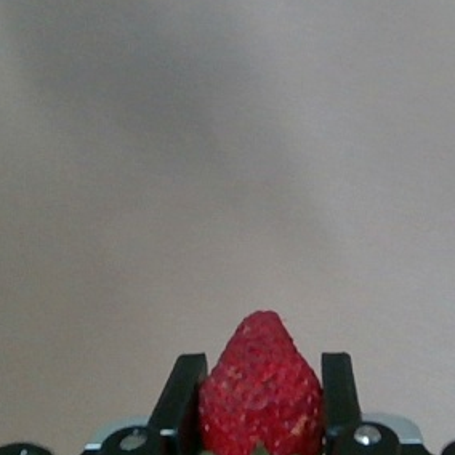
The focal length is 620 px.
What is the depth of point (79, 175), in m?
0.32
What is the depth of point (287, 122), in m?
0.32
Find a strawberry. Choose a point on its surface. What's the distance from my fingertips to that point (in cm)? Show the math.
Where the fingertips would meet: at (264, 386), depth ≈ 16.4 cm
Strawberry: at (260, 399), depth ≈ 13.6 cm
Forward = object depth − fingertip depth = 13.6 − 16.4 = -2.8 cm
Right of the fingertips ≈ 0.1 cm
Down from the fingertips ≈ -0.7 cm
Straight-line distance = √(forward² + right² + down²) = √((-2.8)² + 0.1² + (-0.7)²) = 2.9 cm
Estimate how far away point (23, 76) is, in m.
0.33
